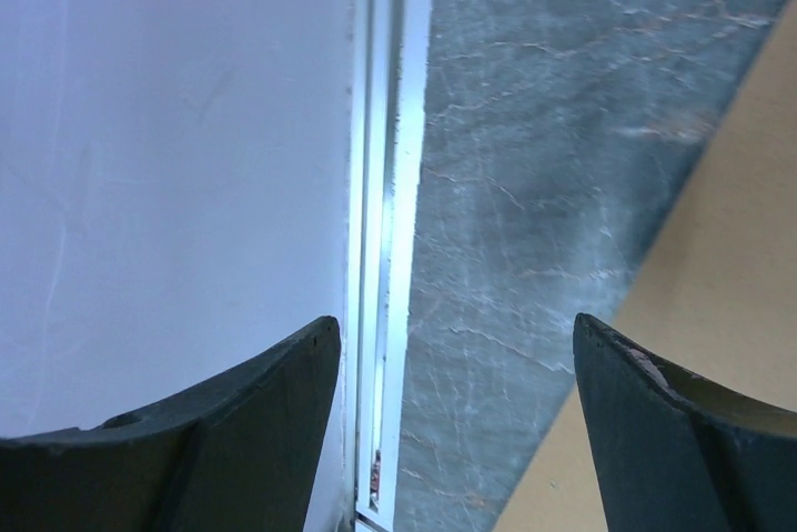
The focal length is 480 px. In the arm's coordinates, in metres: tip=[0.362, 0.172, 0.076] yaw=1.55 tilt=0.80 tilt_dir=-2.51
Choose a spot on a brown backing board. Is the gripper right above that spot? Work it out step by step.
Brown backing board: pixel (775, 301)
Spot straight below the gripper: (534, 275)
Offset right in the picture ≈ 0.085 m
Offset up in the picture ≈ 0.005 m, after correcting for the viewing angle (in raw pixels, the point is below the landing spot)
Picture right, in the arm's axes = (cos(yaw), sin(yaw)) = (cos(1.55), sin(1.55)) = (0.021, 1.000)
Picture up, in the arm's axes = (-sin(yaw), cos(yaw)) = (-1.000, 0.021)
Move = offset right × picture right + offset up × picture up = 0.085 × (0.021, 1.000) + 0.005 × (-1.000, 0.021) = (-0.003, 0.085) m
Target = tip + move = (0.362, 0.172) + (-0.003, 0.085) = (0.359, 0.257) m
Distance to move = √((-0.003)² + 0.085²) = 0.085 m
Lined up (within 0.02 m)? 0.085 ≥ 0.02, so no
